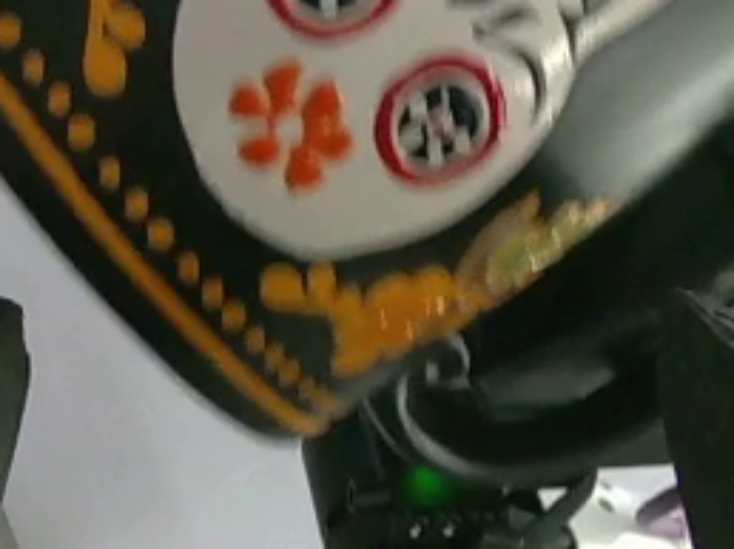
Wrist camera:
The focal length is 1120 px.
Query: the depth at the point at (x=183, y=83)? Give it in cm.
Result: About 11.0 cm
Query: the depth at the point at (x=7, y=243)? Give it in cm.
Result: About 74.7 cm
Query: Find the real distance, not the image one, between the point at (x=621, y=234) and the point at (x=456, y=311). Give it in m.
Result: About 0.069 m
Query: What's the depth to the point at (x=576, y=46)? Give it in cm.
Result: About 11.9 cm
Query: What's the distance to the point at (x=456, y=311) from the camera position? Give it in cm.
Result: About 13.5 cm
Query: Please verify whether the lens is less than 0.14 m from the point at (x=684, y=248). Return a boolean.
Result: False
